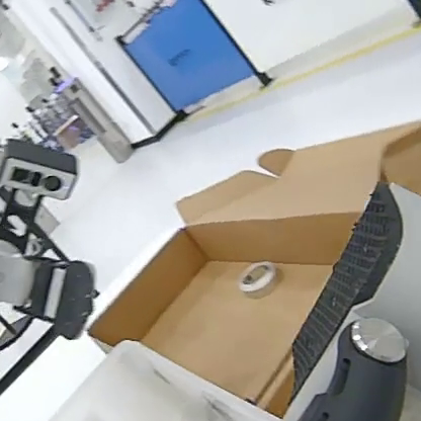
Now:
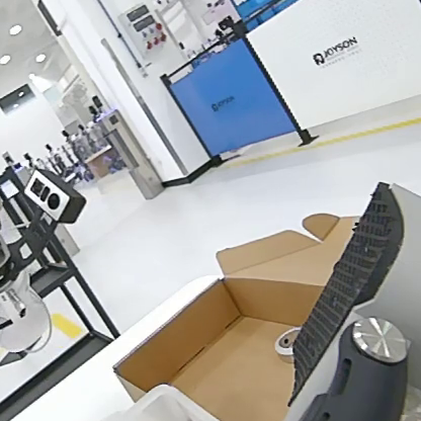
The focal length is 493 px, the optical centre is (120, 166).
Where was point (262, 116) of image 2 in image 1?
[220, 65]
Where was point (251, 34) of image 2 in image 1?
out of view
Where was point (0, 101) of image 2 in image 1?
out of view
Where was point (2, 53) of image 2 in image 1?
out of view
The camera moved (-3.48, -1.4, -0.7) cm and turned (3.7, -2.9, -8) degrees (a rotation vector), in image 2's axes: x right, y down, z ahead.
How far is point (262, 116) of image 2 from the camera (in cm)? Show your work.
Match in image 1: (220, 65)
Lens distortion: small
Without the rotation = (220, 65) rotated by (-3.7, 2.9, 8) degrees = (256, 113)
Disparity in x = 256 - 262 = -6 px, too small to triangulate
Depth by eye ≈ 402.6 cm
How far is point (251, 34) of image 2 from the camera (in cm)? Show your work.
Match in image 1: out of view, so can't triangulate
Depth by eye ≈ 367.5 cm
